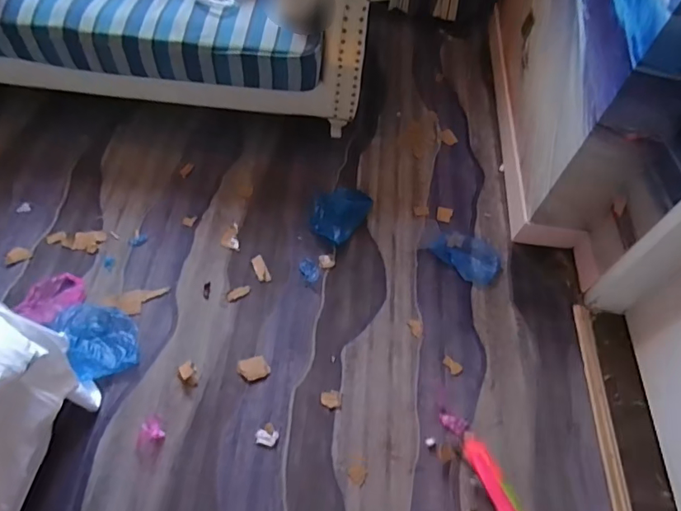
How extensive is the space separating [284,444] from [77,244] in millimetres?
859

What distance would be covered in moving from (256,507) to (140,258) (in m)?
0.78

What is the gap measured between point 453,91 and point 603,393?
1.21 m

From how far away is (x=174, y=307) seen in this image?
54.12 inches

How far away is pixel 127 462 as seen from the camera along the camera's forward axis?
3.744 ft

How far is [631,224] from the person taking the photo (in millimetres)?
1324

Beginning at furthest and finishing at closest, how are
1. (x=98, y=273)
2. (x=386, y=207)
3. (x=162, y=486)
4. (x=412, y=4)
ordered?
(x=412, y=4) → (x=386, y=207) → (x=98, y=273) → (x=162, y=486)

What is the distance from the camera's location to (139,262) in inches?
56.68

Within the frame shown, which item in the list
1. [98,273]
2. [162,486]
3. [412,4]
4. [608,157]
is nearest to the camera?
[162,486]

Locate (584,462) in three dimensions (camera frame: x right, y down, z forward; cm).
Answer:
(62.8, 53.4, 124.2)

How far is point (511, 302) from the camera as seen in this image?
1.45 meters

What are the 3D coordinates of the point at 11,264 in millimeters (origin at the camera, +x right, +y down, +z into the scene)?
(-957, 28, 1405)

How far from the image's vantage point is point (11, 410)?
2.753ft

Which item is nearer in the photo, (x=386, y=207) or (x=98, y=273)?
(x=98, y=273)

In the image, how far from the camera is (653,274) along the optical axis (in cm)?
126.3

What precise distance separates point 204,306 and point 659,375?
1.26 m

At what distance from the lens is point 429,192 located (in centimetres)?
166.1

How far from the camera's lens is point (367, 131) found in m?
1.77

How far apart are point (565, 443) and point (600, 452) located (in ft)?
0.29

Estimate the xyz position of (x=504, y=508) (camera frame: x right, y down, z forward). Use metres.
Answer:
(0.347, 0.537, 1.024)

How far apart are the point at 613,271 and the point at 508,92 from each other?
2.493 ft

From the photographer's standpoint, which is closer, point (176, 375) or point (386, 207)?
point (176, 375)

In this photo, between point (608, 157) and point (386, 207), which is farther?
point (386, 207)
